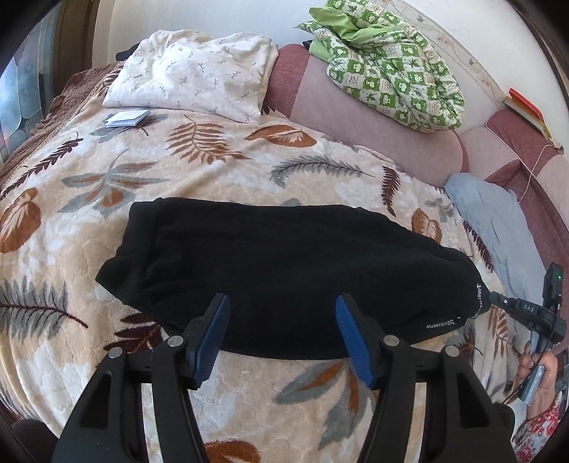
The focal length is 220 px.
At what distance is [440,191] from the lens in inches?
23.31

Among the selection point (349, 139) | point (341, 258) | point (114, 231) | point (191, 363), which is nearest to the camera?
point (191, 363)

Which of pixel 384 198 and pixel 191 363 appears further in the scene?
pixel 384 198

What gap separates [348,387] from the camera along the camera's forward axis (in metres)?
0.172

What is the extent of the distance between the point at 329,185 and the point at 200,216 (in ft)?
0.779

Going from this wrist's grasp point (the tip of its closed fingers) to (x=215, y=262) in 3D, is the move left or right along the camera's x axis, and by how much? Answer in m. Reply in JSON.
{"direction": "left", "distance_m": 0.064}

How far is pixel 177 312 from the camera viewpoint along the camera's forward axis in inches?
6.35

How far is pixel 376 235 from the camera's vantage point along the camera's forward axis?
0.298m

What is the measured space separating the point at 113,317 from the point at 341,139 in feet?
2.013

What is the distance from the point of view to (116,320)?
137 millimetres

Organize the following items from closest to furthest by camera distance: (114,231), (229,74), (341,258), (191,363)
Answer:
(191,363)
(114,231)
(341,258)
(229,74)

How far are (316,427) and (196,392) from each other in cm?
10.9

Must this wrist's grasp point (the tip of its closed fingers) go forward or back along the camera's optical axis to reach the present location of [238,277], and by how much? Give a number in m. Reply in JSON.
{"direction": "forward", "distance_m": 0.068}

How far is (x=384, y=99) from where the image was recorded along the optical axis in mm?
425

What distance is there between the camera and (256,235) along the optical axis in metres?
0.239

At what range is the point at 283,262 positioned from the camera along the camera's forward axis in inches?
8.75

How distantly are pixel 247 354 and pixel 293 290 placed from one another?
77 mm

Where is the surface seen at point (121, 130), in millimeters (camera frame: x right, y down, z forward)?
(-298, -201, 282)

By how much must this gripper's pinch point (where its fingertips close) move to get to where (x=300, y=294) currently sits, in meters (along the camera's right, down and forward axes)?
(0.017, 0.019, 0.081)

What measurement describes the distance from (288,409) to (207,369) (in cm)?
12.6

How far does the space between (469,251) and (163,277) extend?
638 mm

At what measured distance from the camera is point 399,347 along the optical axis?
2.66 inches

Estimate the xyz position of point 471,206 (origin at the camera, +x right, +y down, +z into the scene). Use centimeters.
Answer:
(56.3, -10.2, 47.2)

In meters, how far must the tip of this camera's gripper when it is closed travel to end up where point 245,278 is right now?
0.079

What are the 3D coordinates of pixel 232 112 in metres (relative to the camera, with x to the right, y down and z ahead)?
(-0.107, -0.269, 0.397)

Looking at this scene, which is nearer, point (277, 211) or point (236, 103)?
point (277, 211)
